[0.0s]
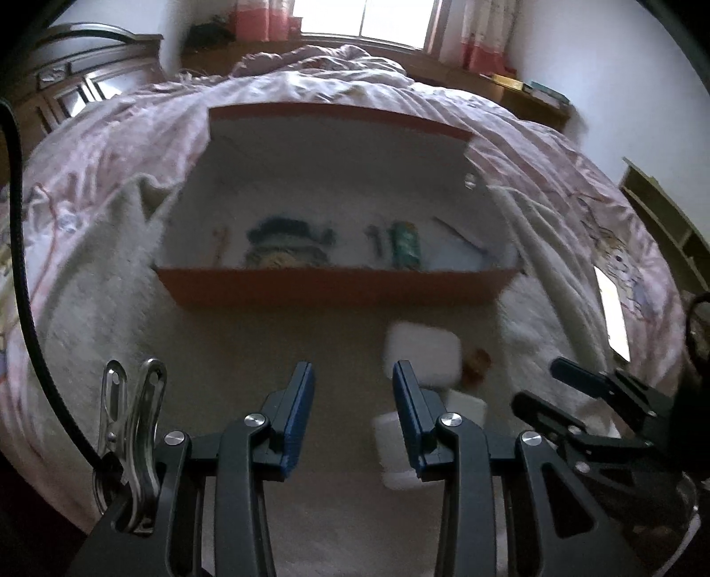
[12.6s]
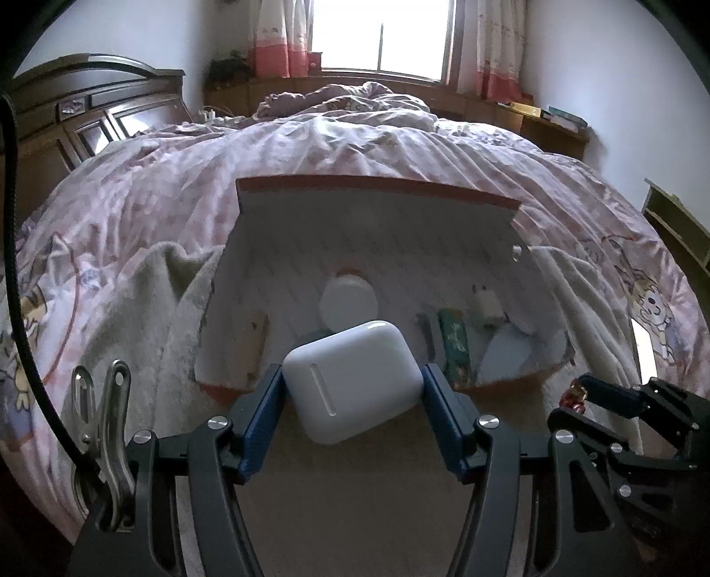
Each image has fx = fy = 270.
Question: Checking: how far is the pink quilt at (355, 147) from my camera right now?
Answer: ~43.3 cm

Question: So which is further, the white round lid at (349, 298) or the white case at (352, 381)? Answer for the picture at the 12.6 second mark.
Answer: the white round lid

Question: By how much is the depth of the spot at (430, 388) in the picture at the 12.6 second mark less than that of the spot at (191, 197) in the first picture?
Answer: 9.0 cm

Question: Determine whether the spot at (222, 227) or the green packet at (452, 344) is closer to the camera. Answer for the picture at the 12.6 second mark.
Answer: the green packet at (452, 344)

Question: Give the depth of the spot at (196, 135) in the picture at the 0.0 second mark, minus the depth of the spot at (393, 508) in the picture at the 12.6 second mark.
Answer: 17.8 cm

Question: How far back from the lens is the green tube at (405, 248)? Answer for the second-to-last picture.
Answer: ~23.1 cm

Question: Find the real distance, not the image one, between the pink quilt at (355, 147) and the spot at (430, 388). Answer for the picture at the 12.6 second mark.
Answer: ~45.1 cm

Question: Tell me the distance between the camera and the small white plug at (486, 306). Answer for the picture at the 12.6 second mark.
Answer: ~22.3 cm

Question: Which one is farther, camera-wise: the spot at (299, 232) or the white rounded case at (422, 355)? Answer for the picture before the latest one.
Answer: the spot at (299, 232)

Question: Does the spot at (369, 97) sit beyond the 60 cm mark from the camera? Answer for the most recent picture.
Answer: yes

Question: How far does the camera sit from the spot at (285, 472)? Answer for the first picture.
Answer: ~6.6 cm

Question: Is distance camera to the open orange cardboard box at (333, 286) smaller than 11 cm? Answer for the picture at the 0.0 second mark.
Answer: no

